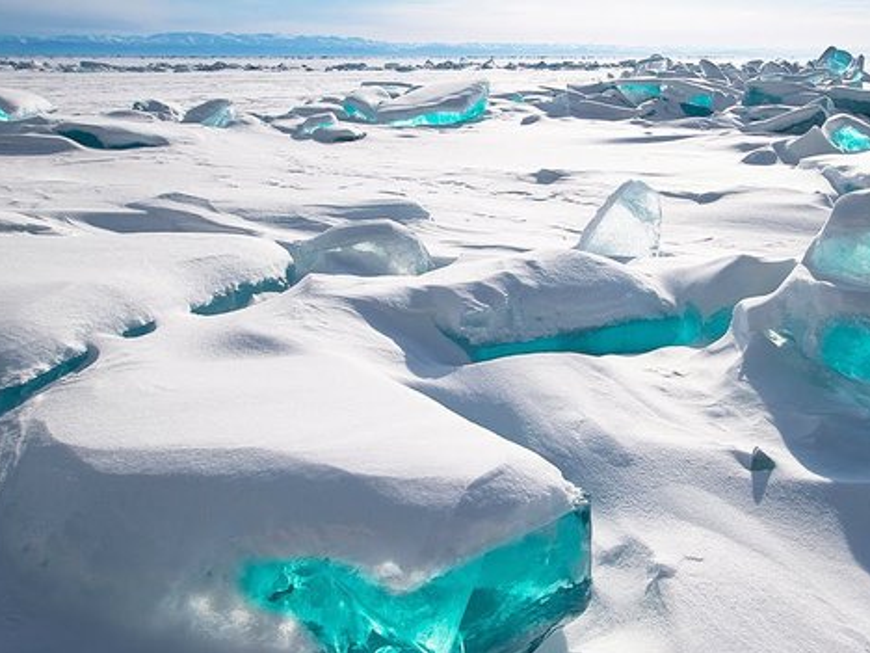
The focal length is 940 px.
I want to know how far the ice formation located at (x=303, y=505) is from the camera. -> About 173 cm from the camera.
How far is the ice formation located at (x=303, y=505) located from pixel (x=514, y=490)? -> It's about 39 cm.
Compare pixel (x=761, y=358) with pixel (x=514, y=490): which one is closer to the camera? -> Pixel (x=514, y=490) is closest.
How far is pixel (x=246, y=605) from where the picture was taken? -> The camera is 176 cm from pixel (x=246, y=605).
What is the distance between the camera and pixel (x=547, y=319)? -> It's about 295 cm away.
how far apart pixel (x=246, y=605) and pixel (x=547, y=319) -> I get 147 cm.
